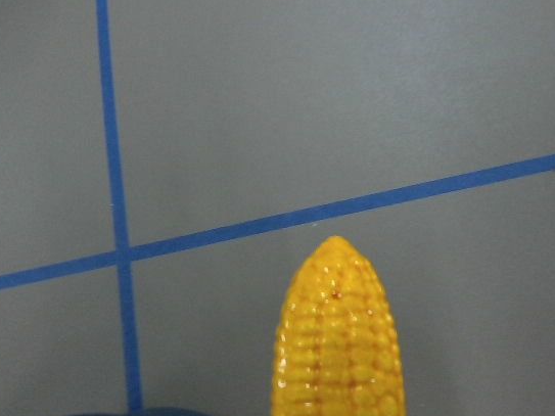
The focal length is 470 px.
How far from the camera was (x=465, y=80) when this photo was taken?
12.59 inches

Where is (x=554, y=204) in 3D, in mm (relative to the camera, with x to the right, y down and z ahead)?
(173, -2, 288)

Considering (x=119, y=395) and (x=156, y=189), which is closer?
(x=119, y=395)

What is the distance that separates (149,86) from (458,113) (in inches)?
9.07

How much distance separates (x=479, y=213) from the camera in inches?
11.66

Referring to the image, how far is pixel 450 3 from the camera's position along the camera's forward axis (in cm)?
33.8

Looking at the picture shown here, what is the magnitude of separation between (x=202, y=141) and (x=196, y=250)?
0.081 metres

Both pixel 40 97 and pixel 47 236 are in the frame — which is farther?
pixel 40 97

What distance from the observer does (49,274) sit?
342 mm

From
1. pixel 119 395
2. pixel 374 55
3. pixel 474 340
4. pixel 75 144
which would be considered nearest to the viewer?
pixel 474 340

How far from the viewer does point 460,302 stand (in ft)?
0.937

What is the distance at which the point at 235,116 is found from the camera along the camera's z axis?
0.347 metres

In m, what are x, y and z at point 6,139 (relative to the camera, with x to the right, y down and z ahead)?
(-0.214, -0.054, 0.379)

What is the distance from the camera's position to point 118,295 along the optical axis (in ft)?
1.075

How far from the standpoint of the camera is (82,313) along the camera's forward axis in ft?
1.080

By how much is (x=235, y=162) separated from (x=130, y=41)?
14.4 cm

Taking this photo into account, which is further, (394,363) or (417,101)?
(417,101)

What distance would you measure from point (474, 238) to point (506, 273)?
27mm

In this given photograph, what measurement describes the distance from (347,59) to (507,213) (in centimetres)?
15.4

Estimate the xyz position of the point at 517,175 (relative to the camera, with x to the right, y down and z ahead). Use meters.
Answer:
(0.154, -0.021, 0.297)

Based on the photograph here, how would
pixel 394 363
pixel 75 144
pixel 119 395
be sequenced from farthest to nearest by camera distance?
pixel 75 144
pixel 119 395
pixel 394 363

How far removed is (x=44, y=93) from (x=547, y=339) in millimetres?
401

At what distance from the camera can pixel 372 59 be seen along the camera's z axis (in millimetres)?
338
